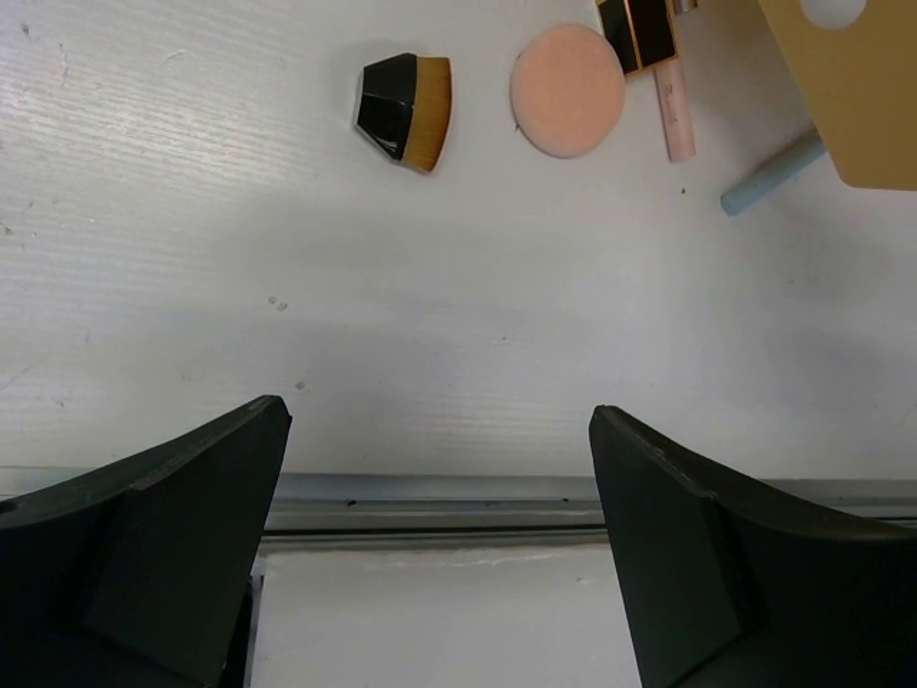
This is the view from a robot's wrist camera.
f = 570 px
Input: What's the approach distance from the fingertips to the blue stick at [771, 175]? I need it in inches.
Output: 7.8 inches
Input: Estimate the left/right move needed to align the gripper with the black-gold compact at [638, 29]. I need it in inches.
Output: right 3.4 inches
Input: The round peach puff at [568, 89] — depth? I need it in inches.
Output: 10.5 inches
Input: How far is the metal rail at [459, 502] from me, looking through this camera? I need it in inches.
Output: 12.4 inches
Input: The gripper needs to line up with the pink stick at [674, 118]; what side-to-side move does that take? I need it in inches.
Output: right 4.6 inches
Input: State the lateral offset of the blue stick at [771, 175] with respect to the gripper tips. I need it in inches.
Output: right 7.2 inches
Input: How much do the fingers need to go left or right to get in line with the round peach puff at [568, 89]? I need it in inches.
Output: right 2.2 inches
